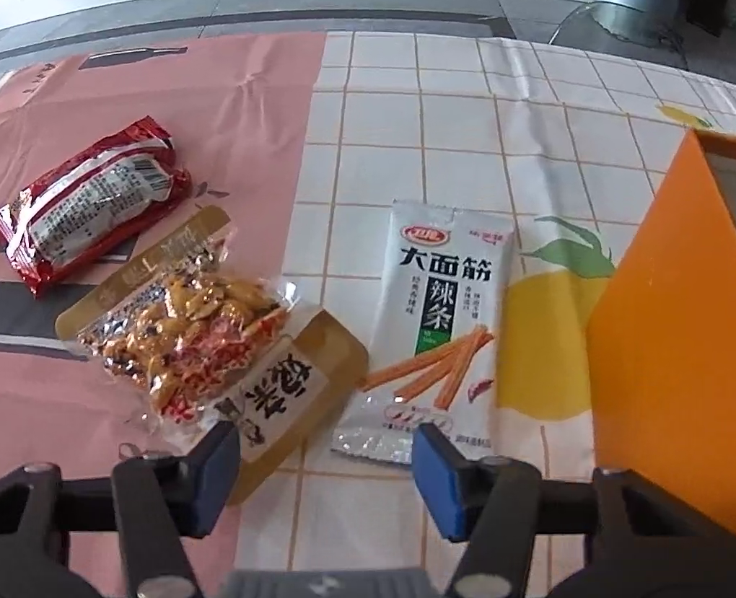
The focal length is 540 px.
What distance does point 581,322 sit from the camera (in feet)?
0.794

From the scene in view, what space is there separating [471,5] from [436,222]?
130.7 centimetres

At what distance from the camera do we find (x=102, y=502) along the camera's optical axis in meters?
0.081

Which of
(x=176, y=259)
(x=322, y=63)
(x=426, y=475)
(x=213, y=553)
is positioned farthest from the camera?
(x=322, y=63)

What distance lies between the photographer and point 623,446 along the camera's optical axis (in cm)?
17.9

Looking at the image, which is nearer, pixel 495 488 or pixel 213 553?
pixel 495 488

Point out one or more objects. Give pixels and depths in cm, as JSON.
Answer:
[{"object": "peanut pack", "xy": [205, 350], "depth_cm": 18.9}, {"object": "white spicy-strip pack", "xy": [439, 317], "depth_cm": 23.2}, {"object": "bench", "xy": [550, 124], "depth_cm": 32.5}, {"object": "orange box", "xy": [695, 340], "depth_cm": 13.9}, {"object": "red pack", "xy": [92, 202], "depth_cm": 25.3}]

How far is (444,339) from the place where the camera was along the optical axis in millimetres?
225

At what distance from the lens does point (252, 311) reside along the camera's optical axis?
19.8 centimetres

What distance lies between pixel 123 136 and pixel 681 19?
1.813 metres

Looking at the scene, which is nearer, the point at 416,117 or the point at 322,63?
the point at 416,117

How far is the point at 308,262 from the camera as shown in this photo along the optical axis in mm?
259

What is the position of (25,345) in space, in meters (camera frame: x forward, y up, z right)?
(0.231, -0.023, -0.170)

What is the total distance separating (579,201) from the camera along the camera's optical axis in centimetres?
28.8

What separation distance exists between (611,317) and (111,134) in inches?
12.48

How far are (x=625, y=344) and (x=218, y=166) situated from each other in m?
0.236

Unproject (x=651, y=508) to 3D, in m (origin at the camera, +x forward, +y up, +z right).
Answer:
(0.072, -0.032, 0.045)

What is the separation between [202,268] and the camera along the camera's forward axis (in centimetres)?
21.0
